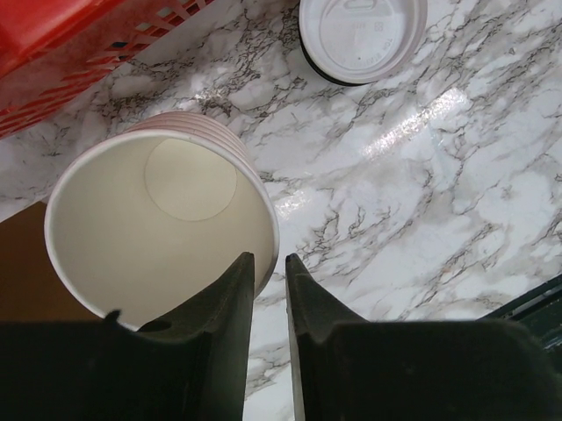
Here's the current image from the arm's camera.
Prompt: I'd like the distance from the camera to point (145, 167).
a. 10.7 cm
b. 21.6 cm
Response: b.

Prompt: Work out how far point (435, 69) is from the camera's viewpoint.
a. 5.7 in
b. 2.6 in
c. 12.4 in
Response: c.

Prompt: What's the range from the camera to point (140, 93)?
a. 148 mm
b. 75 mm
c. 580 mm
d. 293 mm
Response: d.

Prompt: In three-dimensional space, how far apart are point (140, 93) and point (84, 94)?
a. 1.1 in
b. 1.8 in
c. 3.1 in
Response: b.

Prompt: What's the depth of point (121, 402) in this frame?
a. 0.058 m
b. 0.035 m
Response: b.

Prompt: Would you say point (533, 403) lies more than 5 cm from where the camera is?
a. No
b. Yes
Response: a.

